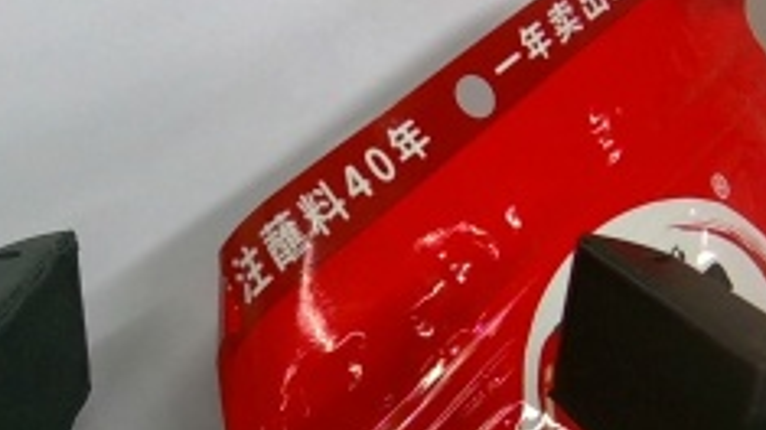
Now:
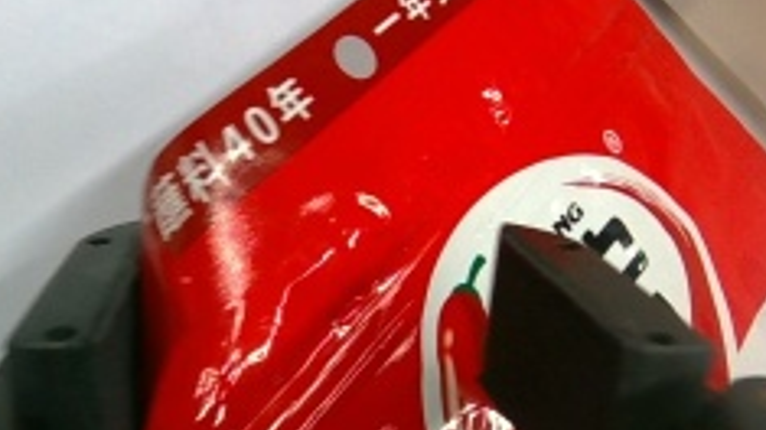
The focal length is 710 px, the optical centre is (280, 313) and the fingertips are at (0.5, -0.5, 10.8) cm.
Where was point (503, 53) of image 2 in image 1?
[620, 92]
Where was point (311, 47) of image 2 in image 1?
[431, 88]
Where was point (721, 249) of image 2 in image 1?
out of view
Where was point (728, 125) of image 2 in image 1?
out of view
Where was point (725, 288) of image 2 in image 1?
out of view
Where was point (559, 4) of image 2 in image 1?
[678, 43]
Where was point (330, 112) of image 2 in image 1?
[447, 151]
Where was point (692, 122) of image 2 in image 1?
out of view
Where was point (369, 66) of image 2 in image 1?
[488, 105]
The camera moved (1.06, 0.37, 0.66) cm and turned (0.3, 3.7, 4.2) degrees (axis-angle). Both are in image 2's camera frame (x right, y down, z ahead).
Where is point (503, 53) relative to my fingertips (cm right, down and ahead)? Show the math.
Match in image 1: (620, 92)
Lens distortion: small
Corrected for the turn = (620, 92) rotated by (-0.3, -3.7, -4.2) degrees = (549, 80)
Parallax in x = 549 - 503 = 46 px
Pixels from centre = 549 - 280 = 269 px
Depth = (focal length × move right - pixels from centre × move ahead) / parallax = (710 × 1.06 - 269 × 0.66) / 46 = (752.6 - 177.54) / 46 = 575.06 / 46 = 12.5 cm
Right of the camera = (x - centre x) × depth / focal length = (503 - 280) × 12.5 / 710 = 3.9 cm
Down from the camera = (y - centre y) × depth / focal length = (53 - 313) × 12.5 / 710 = -4.6 cm
From the fingertips = (right, down, depth) - fingertips = (3.9, -4.6, 12.5) - (0.5, -0.5, 10.8) = (3.4, -4.1, 1.7) cm
Between the fingers? no
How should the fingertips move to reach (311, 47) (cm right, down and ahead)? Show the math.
Match in image 1: (431, 88)
Lens distortion: small
Corrected for the turn = (431, 88) rotated by (-0.3, -3.7, -4.2) degrees = (367, 86)
Parallax in x = 367 - 311 = 56 px
Pixels from centre = 367 - 280 = 87 px
Depth = (focal length × move right - pixels from centre × move ahead) / parallax = (710 × 1.06 - 87 × 0.66) / 56 = (752.6 - 57.42) / 56 = 695.18 / 56 = 12.4 cm
Right of the camera = (x - centre x) × depth / focal length = (311 - 280) × 12.4 / 710 = 0.5 cm
Down from the camera = (y - centre y) × depth / focal length = (47 - 313) × 12.4 / 710 = -4.6 cm
From the fingertips = (right, down, depth) - fingertips = (0.5, -4.6, 12.4) - (0.5, -0.5, 10.8) = (0.0, -4.1, 1.6) cm
Between the fingers? no
